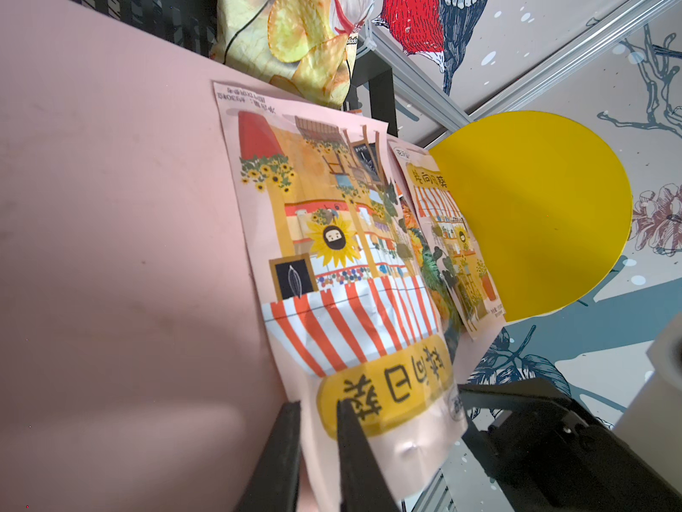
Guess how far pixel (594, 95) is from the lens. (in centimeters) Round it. 57 centimeters
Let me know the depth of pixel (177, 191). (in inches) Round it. 4 inches
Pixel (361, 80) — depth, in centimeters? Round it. 39 centimeters
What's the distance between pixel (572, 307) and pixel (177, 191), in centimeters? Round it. 75 centimeters
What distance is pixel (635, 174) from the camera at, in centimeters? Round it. 55 centimeters
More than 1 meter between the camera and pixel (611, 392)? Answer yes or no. No
